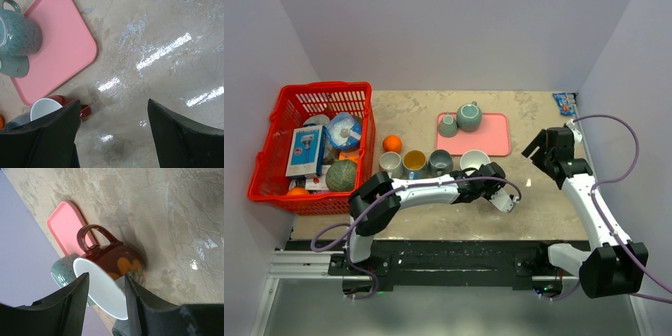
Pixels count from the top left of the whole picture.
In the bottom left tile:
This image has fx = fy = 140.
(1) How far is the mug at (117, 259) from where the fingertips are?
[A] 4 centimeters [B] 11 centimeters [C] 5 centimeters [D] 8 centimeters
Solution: A
